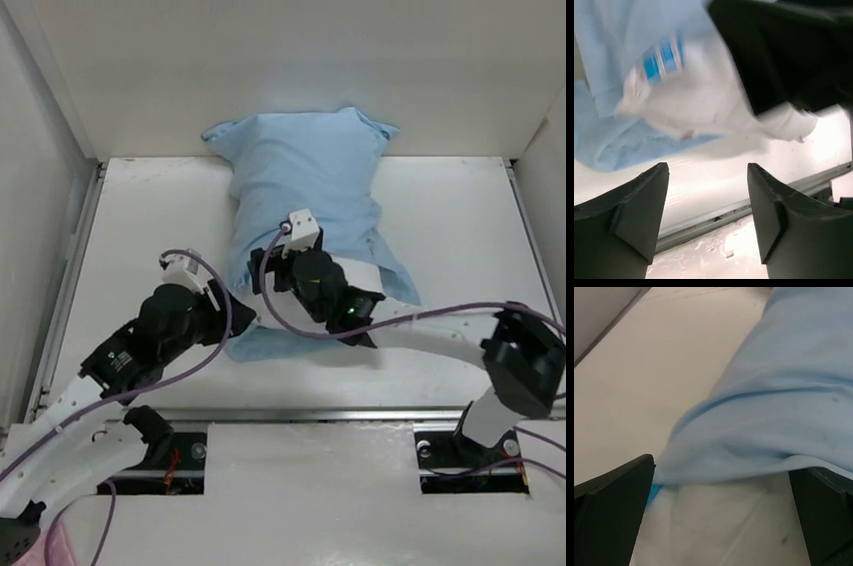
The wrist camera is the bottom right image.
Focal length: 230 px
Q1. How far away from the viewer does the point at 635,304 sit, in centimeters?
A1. About 58 cm

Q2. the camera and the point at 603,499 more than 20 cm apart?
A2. No

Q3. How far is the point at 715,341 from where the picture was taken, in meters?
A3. About 0.47 m

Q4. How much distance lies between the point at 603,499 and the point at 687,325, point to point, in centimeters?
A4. About 48 cm

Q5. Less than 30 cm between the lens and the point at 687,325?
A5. No

